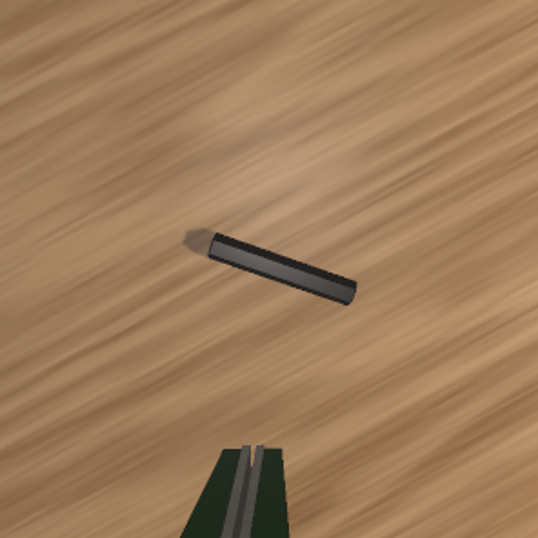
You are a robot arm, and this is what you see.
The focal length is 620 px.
What vertical offset, in the gripper frame, lies between the driver bit and the gripper's approach axis in centimetres?
1.6cm up
For the spot at pixel (362, 188), give the up-or-down offset from the gripper's boresight in the wrist image.
A) 4.2cm up
B) 4.2cm down
A
How far apart are the jaw tips and the spot at pixel (322, 453)?
A) 12.4cm
B) 17.6cm
A
